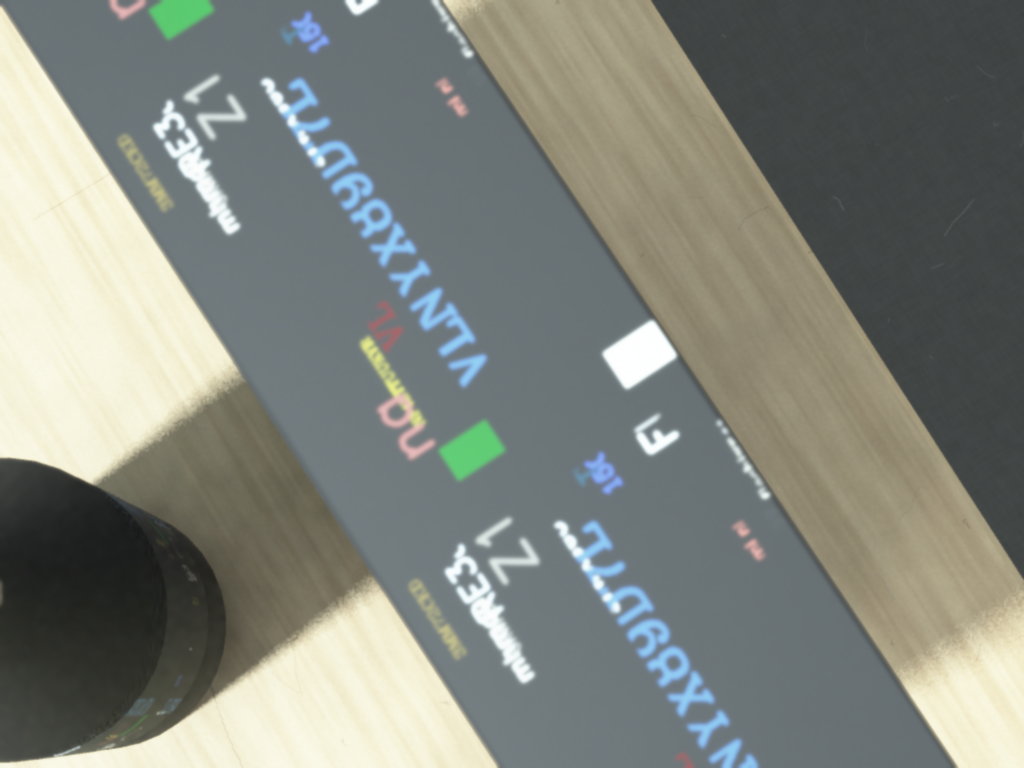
Going by depth from the camera, is the point at column 76, row 94 the nearer one relative to the point at column 482, row 759?
yes
Would you say the point at column 61, row 762 or the point at column 352, row 493 is farther from the camera?
Measured from the camera, the farther of the point at column 61, row 762 and the point at column 352, row 493 is the point at column 61, row 762.
quick q: the point at column 1015, row 117 farther from cam than the point at column 363, row 280?
yes
Give an estimate of the distance between the point at column 482, row 759 and the point at column 76, row 94.
Taking depth into account, the point at column 482, row 759 and the point at column 76, row 94 are 31 cm apart.
What's the length of the vector from the point at column 352, row 493 to the point at column 61, row 762?
The vector from the point at column 352, row 493 to the point at column 61, row 762 has a length of 30 cm.
How much distance separates the camera from the point at column 924, row 195?
From the viewpoint of this photo, the point at column 924, row 195 is 152 cm away.
